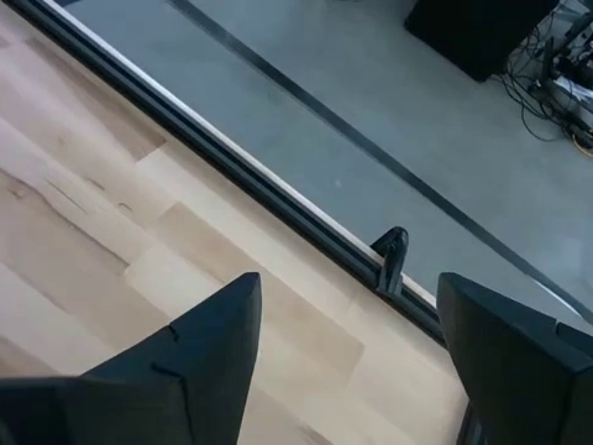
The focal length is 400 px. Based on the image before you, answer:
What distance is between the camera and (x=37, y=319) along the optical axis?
0.993 feet

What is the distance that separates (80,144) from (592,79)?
3.081m

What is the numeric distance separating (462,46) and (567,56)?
2.856 ft

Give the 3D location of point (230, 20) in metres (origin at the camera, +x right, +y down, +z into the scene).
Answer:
(-0.306, -0.945, 1.893)

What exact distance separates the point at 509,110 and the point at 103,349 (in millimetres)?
2632

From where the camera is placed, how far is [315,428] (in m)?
0.327

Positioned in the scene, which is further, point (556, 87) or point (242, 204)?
point (556, 87)

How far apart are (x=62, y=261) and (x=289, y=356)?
19.8 centimetres

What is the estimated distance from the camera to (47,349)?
296mm

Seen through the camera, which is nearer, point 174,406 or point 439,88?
point 174,406

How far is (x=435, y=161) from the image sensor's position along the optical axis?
1.901 m

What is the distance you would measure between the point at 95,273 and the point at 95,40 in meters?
0.258

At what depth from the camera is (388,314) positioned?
1.308 ft

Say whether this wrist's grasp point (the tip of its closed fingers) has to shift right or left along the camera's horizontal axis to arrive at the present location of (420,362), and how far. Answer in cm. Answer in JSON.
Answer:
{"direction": "right", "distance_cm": 10.3}

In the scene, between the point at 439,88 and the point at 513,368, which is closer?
the point at 513,368

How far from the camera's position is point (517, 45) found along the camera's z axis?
214.6 cm

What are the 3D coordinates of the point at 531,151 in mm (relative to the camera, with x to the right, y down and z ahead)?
(1360, -411, 2230)

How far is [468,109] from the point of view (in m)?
2.222

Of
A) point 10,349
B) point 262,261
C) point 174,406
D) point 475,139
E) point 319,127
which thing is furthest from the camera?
point 475,139

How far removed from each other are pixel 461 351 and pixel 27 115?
0.419m

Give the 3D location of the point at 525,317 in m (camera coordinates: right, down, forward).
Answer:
(0.045, 0.018, 0.075)

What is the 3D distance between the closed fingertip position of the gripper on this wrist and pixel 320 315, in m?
0.276

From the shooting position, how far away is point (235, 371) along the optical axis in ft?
0.269

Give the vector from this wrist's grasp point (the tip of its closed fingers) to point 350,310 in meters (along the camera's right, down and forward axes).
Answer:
(0.035, 0.067, 0.279)

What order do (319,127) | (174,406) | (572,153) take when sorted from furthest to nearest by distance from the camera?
(572,153)
(319,127)
(174,406)

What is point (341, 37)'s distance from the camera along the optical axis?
2131 millimetres

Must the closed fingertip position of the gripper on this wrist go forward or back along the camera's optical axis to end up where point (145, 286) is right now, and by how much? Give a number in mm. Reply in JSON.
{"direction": "forward", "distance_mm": 229}
